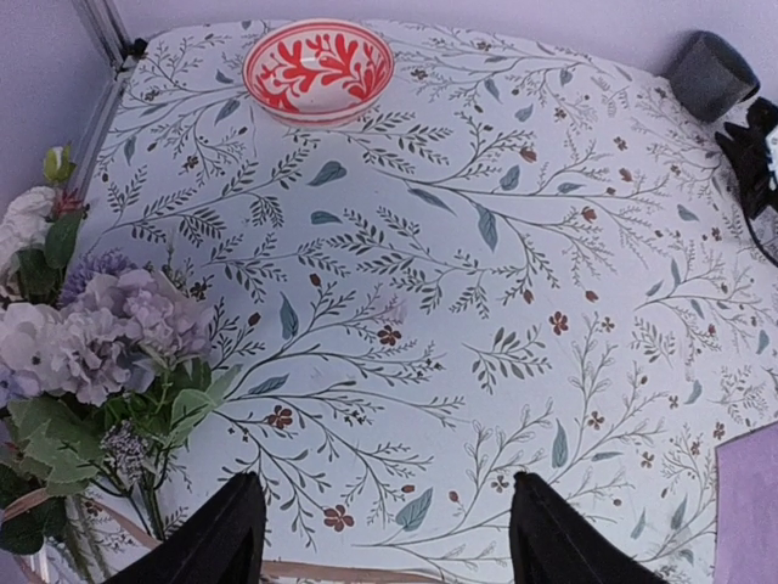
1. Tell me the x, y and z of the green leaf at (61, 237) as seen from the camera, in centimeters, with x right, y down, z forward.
(-25.4, -3.8, 25.5)
